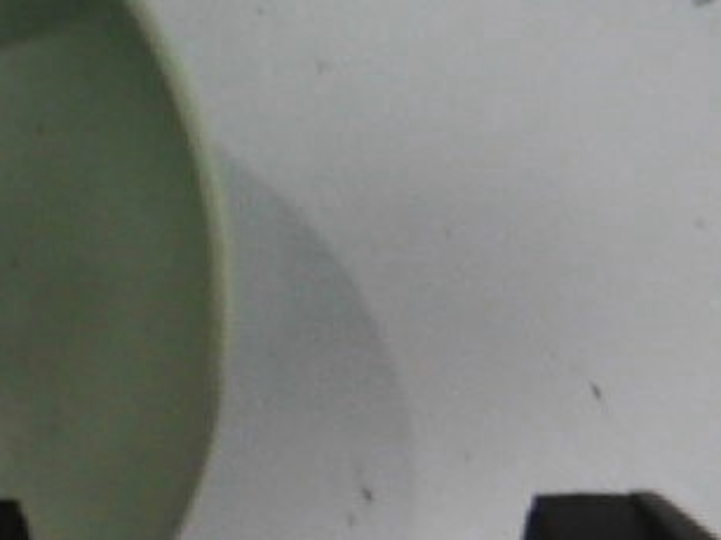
The depth of pixel (85, 135) is 199 millimeters.
The camera is separated from pixel (306, 355) by 205 millimeters.
The distance between the lens and pixel (240, 261) is 205 millimeters.
